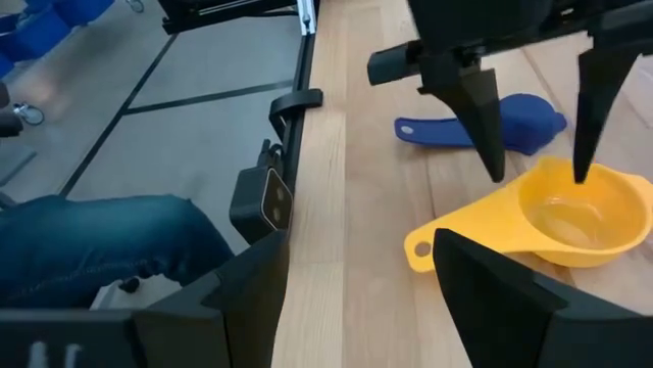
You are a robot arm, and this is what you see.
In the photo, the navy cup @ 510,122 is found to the right of the gripper.
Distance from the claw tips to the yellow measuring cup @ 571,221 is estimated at 7 in.
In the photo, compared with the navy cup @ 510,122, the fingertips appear lower.
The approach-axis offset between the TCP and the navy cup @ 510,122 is 6 in.
